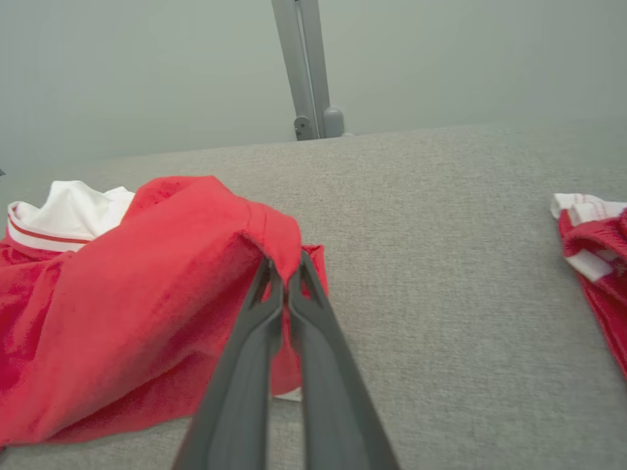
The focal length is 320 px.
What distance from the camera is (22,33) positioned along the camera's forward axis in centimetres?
53.8

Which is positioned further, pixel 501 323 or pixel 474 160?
pixel 474 160

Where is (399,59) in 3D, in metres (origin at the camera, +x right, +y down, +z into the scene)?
(0.144, -0.298, 0.562)

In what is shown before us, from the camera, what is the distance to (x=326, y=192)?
0.936 feet

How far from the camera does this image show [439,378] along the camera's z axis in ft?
0.574

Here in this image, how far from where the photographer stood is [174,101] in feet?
2.108

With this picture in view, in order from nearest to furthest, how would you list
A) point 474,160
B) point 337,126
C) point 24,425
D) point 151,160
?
1. point 24,425
2. point 474,160
3. point 151,160
4. point 337,126

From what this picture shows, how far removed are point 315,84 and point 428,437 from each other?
0.591m

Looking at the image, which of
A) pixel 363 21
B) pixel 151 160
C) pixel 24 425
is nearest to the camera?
pixel 24 425

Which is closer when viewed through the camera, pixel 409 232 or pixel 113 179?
pixel 409 232

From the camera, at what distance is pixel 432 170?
11.32 inches

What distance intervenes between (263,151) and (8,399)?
0.304 m

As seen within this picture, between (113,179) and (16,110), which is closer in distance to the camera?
(113,179)

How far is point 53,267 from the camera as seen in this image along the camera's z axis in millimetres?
204

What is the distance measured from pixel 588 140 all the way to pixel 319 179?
23.0 cm

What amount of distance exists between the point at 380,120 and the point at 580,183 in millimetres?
444

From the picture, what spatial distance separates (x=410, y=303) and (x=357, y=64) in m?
0.506

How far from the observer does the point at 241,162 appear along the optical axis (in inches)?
13.75

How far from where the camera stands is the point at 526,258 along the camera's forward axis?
21.7 centimetres

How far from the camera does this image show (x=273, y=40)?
551 millimetres

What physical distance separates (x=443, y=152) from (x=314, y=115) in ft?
1.347

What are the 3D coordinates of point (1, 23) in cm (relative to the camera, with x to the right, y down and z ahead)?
(-59.8, -41.3, 52.3)

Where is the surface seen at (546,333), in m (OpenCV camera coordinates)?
(0.124, 0.053, 0.185)
